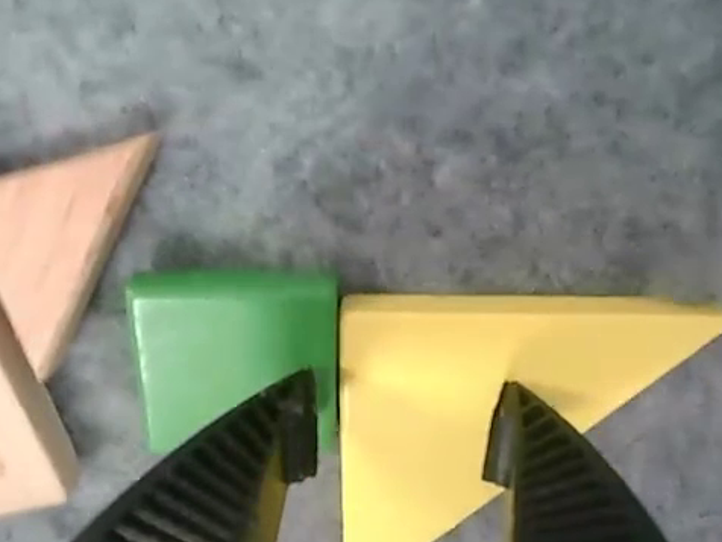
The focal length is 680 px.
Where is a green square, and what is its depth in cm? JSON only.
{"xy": [223, 348], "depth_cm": 11.8}
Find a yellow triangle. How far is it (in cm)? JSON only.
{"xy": [480, 368], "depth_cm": 12.2}
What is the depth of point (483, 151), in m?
0.112
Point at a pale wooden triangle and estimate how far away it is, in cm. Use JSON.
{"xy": [41, 233], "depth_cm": 10.9}
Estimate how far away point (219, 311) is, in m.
0.115
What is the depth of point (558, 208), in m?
0.116
